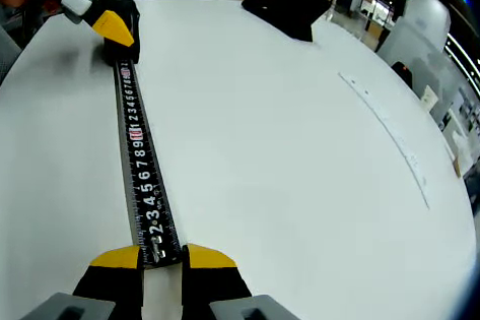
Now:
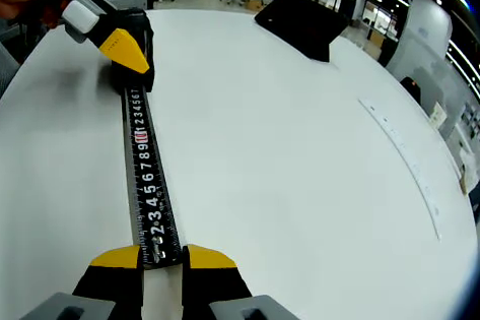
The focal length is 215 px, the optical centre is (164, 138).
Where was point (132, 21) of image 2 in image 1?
[121, 5]
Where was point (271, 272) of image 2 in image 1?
[243, 207]
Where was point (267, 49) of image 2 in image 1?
[250, 29]
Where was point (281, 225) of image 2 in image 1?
[252, 167]
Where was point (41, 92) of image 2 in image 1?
[42, 68]
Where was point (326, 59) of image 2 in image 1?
[309, 39]
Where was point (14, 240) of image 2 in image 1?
[15, 182]
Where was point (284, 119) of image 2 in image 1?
[259, 84]
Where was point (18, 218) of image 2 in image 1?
[20, 165]
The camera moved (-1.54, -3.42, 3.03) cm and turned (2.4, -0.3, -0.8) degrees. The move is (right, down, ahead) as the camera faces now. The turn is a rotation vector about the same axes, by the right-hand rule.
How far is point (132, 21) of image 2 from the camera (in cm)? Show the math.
Match in image 1: (121, 5)
Lens distortion: too large to triangulate
Depth by eye ≈ 19.0 cm
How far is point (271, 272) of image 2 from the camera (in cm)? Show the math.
Match in image 1: (243, 207)
Lens distortion: too large to triangulate
Depth by eye ≈ 11.4 cm
